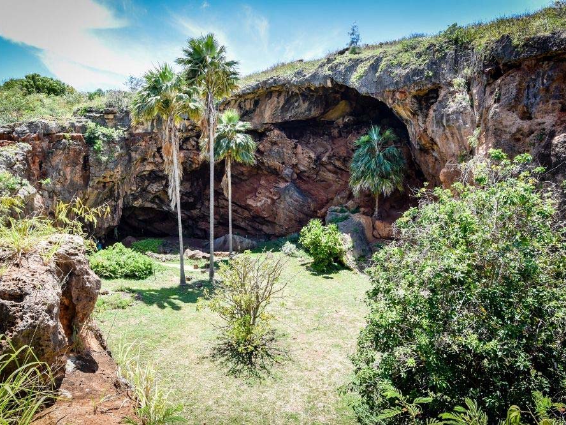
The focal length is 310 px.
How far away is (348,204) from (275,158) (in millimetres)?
7479

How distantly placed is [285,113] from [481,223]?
2117 cm

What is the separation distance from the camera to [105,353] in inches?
189

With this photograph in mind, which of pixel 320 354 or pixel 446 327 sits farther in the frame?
pixel 320 354

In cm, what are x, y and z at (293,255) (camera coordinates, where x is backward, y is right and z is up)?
(-2093, 68, -286)

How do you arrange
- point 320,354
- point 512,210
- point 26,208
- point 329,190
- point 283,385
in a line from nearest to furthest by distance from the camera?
point 512,210
point 283,385
point 320,354
point 26,208
point 329,190

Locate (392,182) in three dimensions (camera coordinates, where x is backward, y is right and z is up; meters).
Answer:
(-20.28, 6.94, 1.94)

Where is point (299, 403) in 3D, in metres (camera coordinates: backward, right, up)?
(-6.88, 0.36, -4.17)

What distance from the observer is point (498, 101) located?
1335 cm

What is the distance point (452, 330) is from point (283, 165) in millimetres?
22614

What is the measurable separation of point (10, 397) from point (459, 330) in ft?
19.2

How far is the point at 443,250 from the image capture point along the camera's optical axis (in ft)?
19.3

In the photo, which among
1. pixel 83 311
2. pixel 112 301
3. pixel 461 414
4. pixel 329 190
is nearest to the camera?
pixel 461 414

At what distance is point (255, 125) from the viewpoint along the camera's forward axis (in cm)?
2606

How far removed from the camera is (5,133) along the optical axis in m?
18.1

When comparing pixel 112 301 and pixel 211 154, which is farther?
pixel 211 154

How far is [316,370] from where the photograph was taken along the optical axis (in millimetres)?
8125

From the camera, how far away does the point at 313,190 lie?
2687cm

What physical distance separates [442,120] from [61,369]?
17.8 m

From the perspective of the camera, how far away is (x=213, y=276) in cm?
1626

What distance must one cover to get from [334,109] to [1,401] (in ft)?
84.9

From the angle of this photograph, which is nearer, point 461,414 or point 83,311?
point 461,414

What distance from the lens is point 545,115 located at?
39.6ft
